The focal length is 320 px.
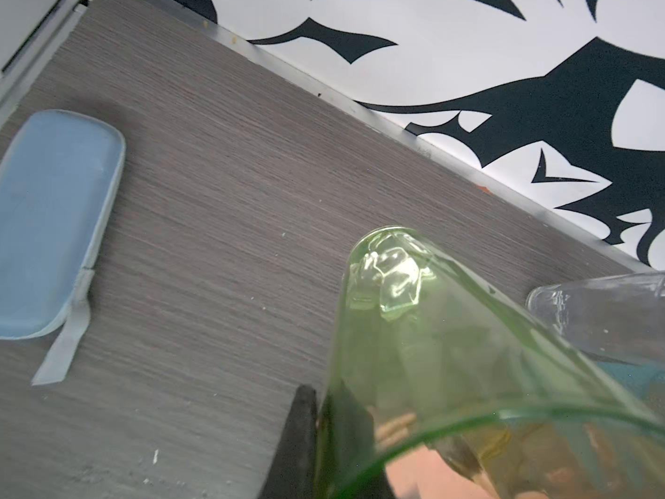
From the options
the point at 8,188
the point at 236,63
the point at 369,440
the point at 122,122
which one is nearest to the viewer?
the point at 369,440

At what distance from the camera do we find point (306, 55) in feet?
1.18

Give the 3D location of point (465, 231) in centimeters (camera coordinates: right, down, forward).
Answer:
(16.5, -2.2, 39.5)

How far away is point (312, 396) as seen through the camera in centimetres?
9.3

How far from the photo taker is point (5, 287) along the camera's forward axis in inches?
9.12

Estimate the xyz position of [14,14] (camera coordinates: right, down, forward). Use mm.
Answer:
(-333, -229, 302)

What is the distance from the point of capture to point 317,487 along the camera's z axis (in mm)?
67

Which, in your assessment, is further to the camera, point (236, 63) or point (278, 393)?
point (236, 63)

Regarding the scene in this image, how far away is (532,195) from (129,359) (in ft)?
1.70

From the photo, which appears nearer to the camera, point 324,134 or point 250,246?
point 250,246

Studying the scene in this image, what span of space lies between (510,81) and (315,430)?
35.0 cm

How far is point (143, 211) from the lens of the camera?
0.976 feet

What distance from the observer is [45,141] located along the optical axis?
0.24 metres

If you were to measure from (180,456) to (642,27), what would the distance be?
1.622ft

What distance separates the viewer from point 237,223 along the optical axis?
0.32 m

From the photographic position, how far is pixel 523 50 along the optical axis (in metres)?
0.28

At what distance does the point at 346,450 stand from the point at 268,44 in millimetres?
408
